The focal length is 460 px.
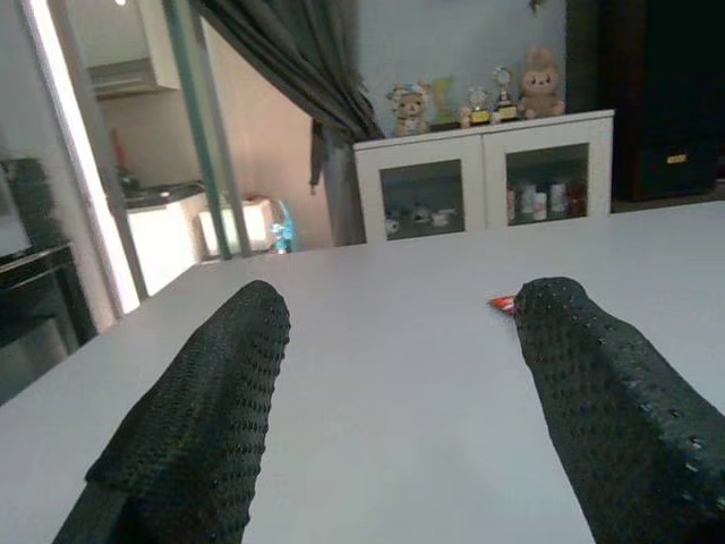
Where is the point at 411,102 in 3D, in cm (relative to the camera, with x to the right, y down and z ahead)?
(13.7, -51.0, 137.0)

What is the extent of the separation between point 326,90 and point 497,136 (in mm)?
534

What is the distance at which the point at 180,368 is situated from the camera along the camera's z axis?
0.07 metres

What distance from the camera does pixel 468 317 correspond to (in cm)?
48.9

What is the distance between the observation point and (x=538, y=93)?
4.570 ft

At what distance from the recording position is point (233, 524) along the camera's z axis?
70 mm

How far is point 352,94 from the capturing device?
1394 mm

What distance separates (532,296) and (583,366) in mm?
22

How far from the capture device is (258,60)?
4.409ft

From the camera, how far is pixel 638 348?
0.227ft

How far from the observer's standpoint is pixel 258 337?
3.30 inches

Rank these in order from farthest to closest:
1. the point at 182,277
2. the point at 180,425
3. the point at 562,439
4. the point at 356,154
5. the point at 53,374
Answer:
the point at 356,154, the point at 182,277, the point at 53,374, the point at 562,439, the point at 180,425

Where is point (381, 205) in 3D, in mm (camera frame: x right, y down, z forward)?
(43, -187, 1264)

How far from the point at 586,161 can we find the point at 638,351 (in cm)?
133.4

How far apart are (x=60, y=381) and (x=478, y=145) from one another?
3.490 ft

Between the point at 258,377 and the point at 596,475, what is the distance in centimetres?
5.8

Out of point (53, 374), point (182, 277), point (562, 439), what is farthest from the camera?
point (182, 277)

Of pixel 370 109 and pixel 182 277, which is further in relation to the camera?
pixel 370 109

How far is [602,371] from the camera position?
2.75 inches

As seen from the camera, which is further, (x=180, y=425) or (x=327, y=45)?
(x=327, y=45)

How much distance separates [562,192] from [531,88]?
355mm

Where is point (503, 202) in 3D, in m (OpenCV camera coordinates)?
(0.379, -0.198, 1.270)

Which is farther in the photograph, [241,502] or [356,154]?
[356,154]
